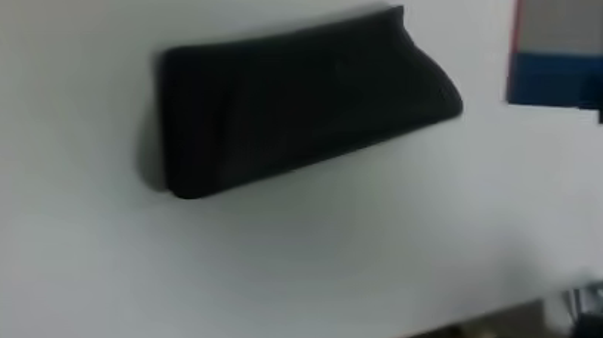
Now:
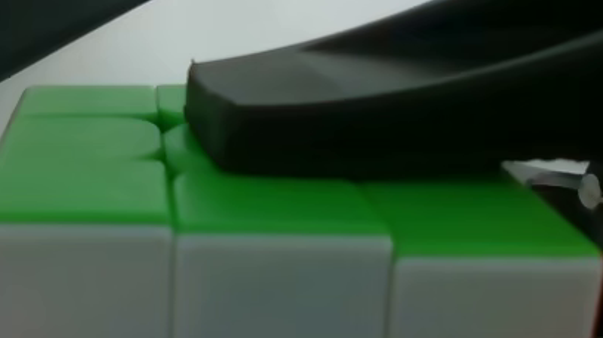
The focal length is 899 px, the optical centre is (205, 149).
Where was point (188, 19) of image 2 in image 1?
[478, 163]
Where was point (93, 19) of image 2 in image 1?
[399, 127]
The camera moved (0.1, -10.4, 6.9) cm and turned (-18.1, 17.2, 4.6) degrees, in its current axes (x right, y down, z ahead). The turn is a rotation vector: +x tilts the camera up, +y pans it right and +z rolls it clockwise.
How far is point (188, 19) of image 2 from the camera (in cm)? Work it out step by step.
In image 1: (478, 163)
Lens distortion: small
Without the rotation = (478, 163) rotated by (18.1, -17.2, -4.6) degrees = (193, -137)
Disparity in y = -137 - 19 = -156 px
Pixels from centre = -137 - 149 = -286 px
Depth = (focal length × move down - pixels from centre × move ahead) / disparity = (899 × (-10.4) - (-286) × 6.9) / (-156) = (-9349.6 - (-1973.4)) / (-156) = -7376.2 / (-156) = 47.3 cm
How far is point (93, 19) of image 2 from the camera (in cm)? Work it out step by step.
In image 1: (399, 127)
Lens distortion: small
Without the rotation = (399, 127) rotated by (18.1, -17.2, -4.6) degrees = (113, -173)
Disparity in y = -173 - 19 = -192 px
Pixels from centre = -173 - 149 = -322 px
Depth = (focal length × move down - pixels from centre × move ahead) / disparity = (899 × (-10.4) - (-322) × 6.9) / (-192) = (-9349.6 - (-2221.8)) / (-192) = -7127.8 / (-192) = 37.1 cm
